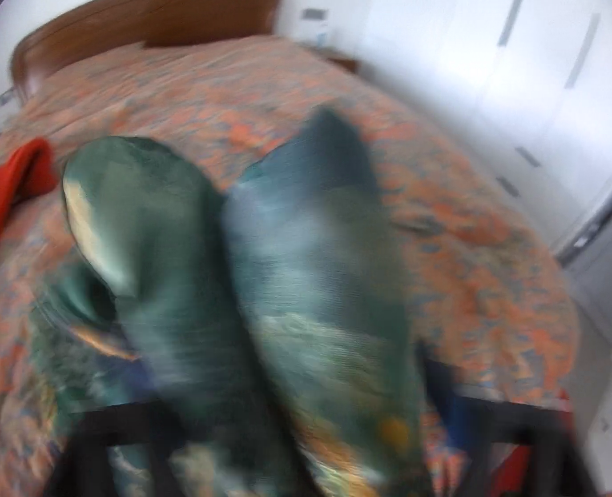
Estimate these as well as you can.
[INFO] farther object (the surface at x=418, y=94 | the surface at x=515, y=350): the surface at x=418, y=94
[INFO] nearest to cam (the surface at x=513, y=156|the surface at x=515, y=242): the surface at x=515, y=242
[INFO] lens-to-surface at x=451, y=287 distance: 36.1 centimeters
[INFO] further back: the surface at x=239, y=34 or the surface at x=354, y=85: the surface at x=239, y=34
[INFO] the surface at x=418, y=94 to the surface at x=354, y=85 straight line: 109.6 centimeters
